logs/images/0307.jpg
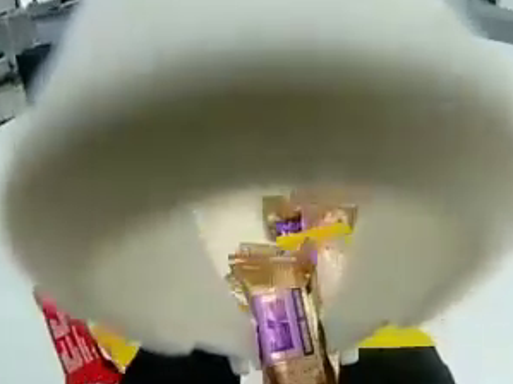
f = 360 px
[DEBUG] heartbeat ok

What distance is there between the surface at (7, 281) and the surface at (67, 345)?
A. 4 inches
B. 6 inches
A

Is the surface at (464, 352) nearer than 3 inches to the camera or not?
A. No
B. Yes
A

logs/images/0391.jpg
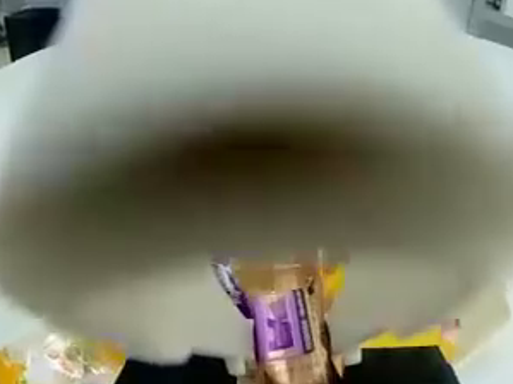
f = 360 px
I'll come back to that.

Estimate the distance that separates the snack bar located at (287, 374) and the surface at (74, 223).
2 inches

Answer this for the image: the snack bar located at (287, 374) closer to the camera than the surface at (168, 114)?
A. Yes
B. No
B

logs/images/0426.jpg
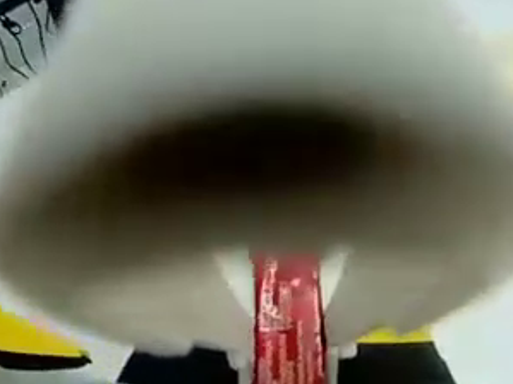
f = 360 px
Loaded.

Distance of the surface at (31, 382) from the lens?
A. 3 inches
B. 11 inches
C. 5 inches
C

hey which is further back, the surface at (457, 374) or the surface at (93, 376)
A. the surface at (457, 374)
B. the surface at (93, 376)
B

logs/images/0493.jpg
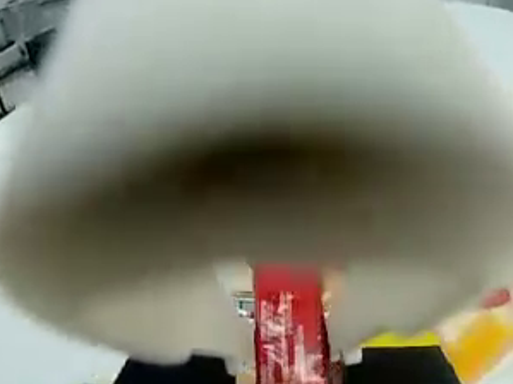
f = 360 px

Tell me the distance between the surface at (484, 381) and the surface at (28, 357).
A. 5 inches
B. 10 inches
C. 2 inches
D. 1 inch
B

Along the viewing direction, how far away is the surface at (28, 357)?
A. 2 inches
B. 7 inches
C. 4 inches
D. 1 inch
B

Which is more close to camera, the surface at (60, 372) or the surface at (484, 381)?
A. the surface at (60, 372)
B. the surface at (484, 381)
B

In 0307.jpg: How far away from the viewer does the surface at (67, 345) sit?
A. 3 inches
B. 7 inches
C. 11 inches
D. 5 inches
B

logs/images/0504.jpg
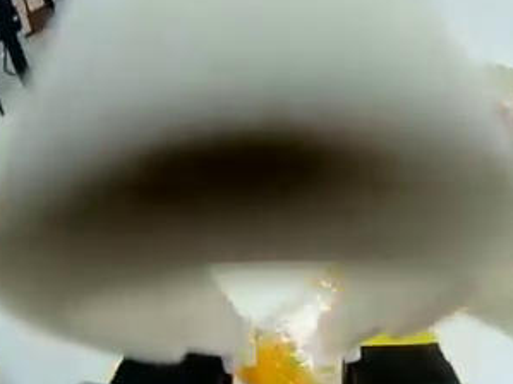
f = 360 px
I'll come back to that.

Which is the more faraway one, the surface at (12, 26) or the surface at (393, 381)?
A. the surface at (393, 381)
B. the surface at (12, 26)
B

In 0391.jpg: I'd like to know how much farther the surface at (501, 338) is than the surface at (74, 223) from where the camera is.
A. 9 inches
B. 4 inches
B

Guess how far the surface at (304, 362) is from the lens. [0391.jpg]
3 inches

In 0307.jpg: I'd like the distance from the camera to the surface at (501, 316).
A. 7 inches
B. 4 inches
A

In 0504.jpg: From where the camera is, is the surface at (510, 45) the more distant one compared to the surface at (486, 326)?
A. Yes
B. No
A

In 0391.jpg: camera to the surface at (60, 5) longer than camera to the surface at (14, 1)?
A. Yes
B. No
B

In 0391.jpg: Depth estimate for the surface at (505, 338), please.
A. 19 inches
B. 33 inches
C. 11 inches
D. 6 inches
D

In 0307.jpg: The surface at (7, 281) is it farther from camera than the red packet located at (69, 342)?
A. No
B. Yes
B

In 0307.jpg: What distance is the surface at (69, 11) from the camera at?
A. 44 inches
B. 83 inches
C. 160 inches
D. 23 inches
B

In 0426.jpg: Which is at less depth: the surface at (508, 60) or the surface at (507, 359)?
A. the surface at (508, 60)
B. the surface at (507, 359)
B

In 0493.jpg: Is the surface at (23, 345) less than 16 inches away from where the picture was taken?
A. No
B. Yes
B

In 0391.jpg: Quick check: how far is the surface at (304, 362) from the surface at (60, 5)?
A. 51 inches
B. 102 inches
B

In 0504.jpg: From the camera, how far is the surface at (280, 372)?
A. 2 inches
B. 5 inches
B

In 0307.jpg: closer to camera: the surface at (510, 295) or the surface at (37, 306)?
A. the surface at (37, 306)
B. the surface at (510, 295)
B

